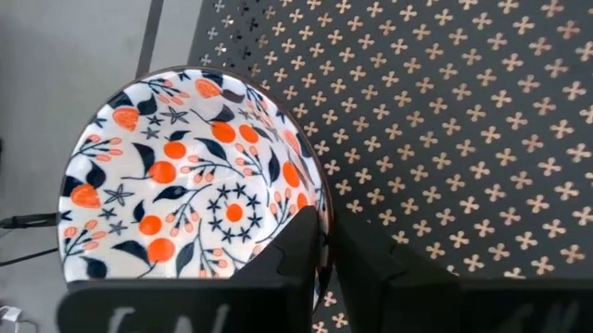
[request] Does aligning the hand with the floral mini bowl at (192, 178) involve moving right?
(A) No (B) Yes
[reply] (A)
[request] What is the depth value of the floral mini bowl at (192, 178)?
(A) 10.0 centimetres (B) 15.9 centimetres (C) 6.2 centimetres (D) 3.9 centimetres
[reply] (B)
